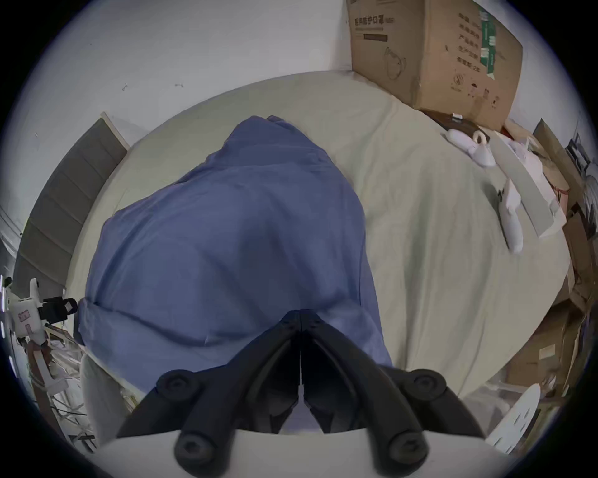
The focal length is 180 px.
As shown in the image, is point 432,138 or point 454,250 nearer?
point 454,250

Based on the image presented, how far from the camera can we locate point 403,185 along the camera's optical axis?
0.220 m

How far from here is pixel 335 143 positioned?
10.97 inches

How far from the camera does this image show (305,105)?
1.245 feet

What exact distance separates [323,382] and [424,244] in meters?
0.188

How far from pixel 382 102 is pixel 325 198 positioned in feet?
1.342

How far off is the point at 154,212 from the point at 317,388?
36.5 cm

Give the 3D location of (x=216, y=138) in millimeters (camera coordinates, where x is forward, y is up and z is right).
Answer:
(364, 251, -206)

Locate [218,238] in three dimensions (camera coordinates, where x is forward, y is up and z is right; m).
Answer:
(0.213, 0.001, -0.104)

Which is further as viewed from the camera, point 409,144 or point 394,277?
point 409,144

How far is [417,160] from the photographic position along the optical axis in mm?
241

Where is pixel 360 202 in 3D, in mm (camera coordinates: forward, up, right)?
(216, 47, 79)

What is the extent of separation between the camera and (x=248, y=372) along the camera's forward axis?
0.051 m

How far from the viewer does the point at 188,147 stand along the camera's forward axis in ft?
1.240

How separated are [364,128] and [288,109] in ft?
0.686

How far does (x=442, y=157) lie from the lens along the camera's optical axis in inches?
9.46

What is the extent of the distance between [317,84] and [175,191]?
0.592 metres

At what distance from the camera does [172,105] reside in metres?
0.645

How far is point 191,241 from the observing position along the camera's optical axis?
0.216 metres

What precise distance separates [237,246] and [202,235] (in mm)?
60

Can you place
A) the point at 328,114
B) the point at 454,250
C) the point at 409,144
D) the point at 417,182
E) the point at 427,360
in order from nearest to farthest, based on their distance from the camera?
1. the point at 427,360
2. the point at 454,250
3. the point at 417,182
4. the point at 409,144
5. the point at 328,114

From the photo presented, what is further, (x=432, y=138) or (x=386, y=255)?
(x=432, y=138)

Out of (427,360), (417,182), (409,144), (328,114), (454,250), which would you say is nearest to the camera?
(427,360)
